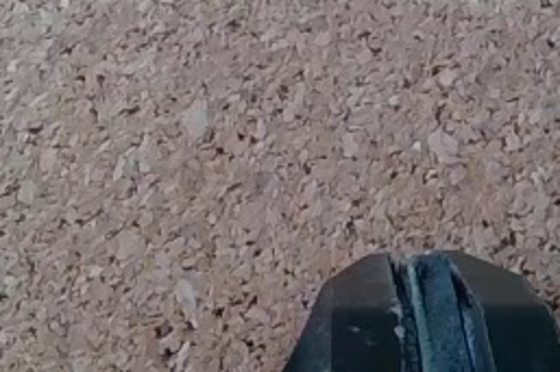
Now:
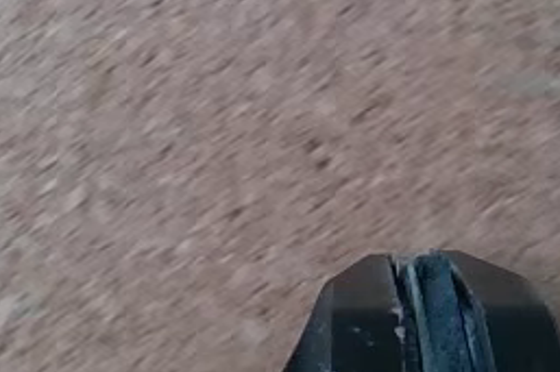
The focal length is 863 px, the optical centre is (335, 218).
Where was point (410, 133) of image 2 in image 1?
[269, 343]
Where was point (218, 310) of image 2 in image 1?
out of view
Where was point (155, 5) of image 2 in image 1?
[33, 131]
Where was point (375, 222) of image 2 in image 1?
out of view
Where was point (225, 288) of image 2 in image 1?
out of view
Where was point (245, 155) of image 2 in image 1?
[83, 326]
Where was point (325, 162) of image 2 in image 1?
[169, 354]
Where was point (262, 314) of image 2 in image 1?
out of view
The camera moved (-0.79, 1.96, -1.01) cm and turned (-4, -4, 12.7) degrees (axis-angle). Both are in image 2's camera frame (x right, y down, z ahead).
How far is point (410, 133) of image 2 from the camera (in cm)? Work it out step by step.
Match in image 1: (269, 343)
Lens distortion: small
Corrected for the turn = (269, 343) rotated by (4, 4, -12.7) degrees = (351, 287)
Parallax in y = 287 - 133 = 154 px
Pixels from centre = 287 - 218 = 69 px
Depth = (focal length · move down - pixels from centre · move ahead) / parallax = (863 · 1.96 - 69 · (-1.01)) / 154 = (1691.48 - (-69.69)) / 154 = 1761.17 / 154 = 11.4 cm
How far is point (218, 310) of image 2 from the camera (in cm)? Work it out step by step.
Match in image 1: out of view, so can't triangulate
Depth ≈ 10.8 cm
